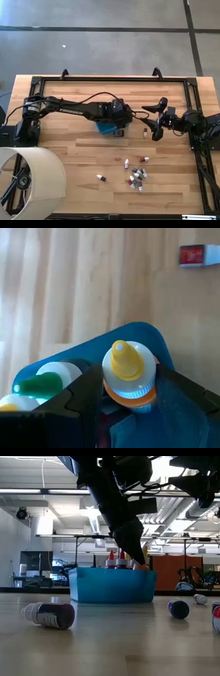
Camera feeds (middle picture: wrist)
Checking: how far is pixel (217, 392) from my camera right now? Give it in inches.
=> 6.5
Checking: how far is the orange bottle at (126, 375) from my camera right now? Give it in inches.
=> 3.7
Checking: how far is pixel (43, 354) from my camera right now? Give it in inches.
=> 9.3
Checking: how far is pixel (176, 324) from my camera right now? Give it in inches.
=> 7.4
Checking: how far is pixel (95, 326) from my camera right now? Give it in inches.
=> 8.6
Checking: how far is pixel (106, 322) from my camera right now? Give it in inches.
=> 8.4
